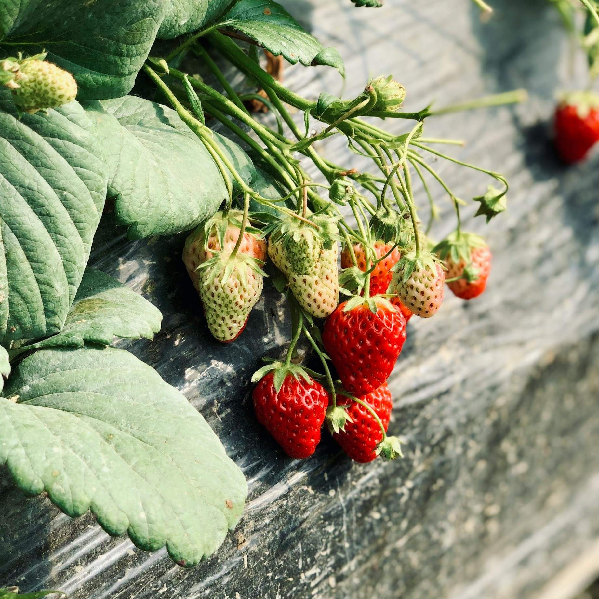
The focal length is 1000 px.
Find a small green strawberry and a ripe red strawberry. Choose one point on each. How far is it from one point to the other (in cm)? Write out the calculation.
Small green strawberry: pixel (309, 263), depth ≈ 38.4 cm
Ripe red strawberry: pixel (364, 341), depth ≈ 40.8 cm
Difference across the image ≈ 3.9 cm
Depth difference = 40.8 - 38.4 = 2.4 cm
Distance = √(difference across the image² + depth difference²) = √(3.9² + 2.4²) = 4.6 cm
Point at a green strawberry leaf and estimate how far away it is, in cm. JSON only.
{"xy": [160, 166], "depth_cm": 36.8}
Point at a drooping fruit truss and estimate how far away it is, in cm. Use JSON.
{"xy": [333, 204], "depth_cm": 41.9}
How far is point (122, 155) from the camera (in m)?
0.360
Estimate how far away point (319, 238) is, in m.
0.384
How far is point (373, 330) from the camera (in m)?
0.406
